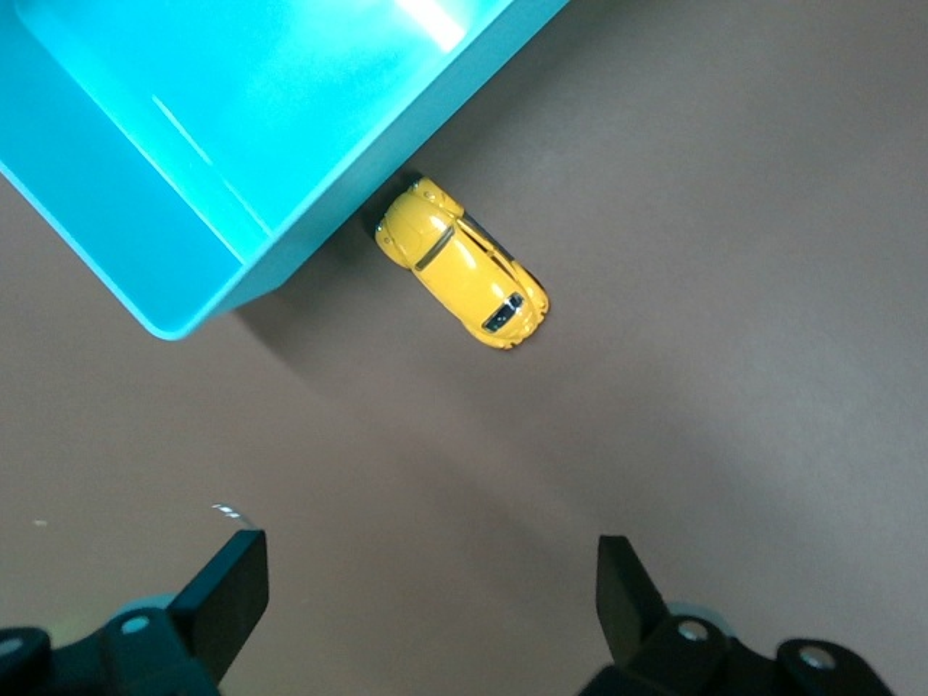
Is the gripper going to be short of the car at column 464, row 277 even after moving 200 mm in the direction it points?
No.
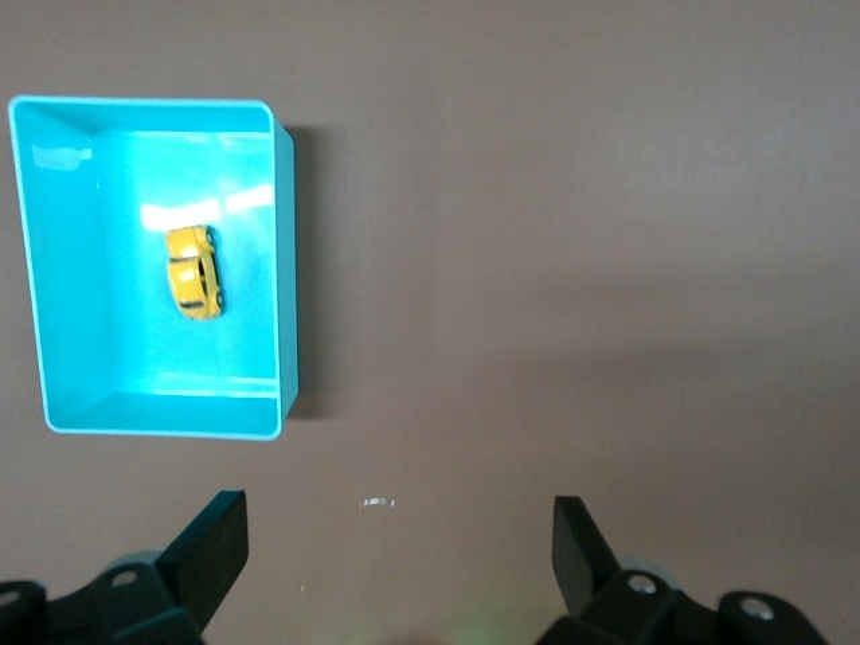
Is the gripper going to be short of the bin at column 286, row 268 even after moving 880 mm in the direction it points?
No.
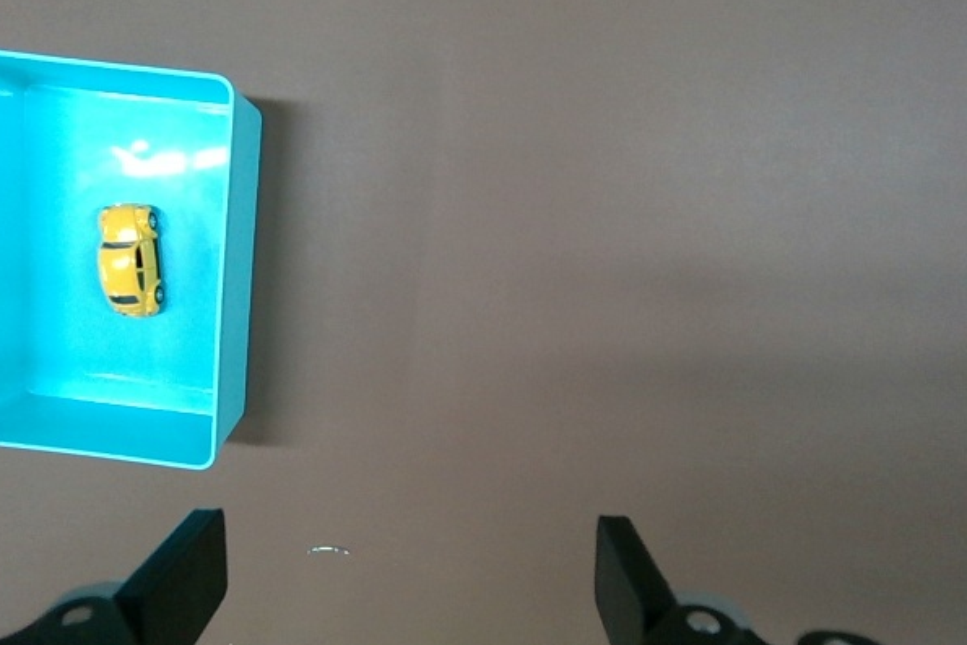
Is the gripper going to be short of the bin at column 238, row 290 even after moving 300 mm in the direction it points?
Yes.
